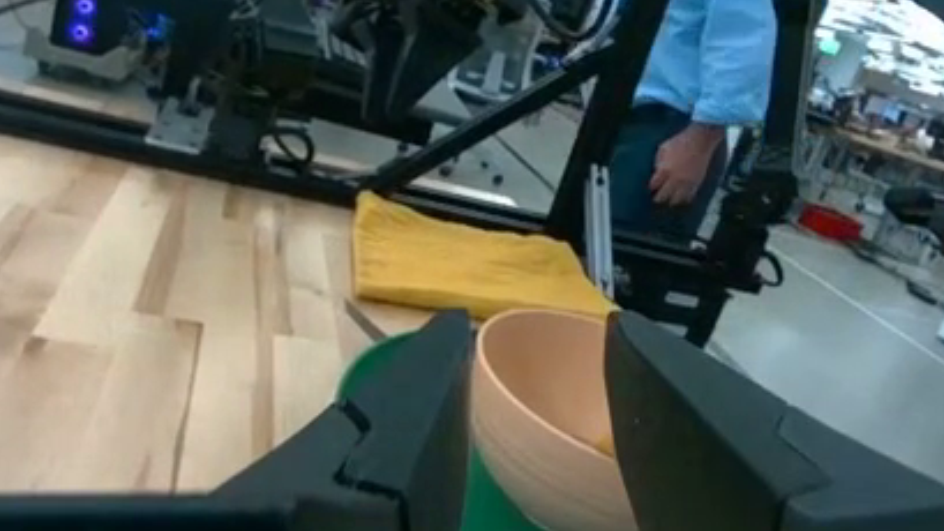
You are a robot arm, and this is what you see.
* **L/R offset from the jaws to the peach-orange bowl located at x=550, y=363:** Right: 3.3 cm
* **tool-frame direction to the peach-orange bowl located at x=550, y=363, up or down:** Down
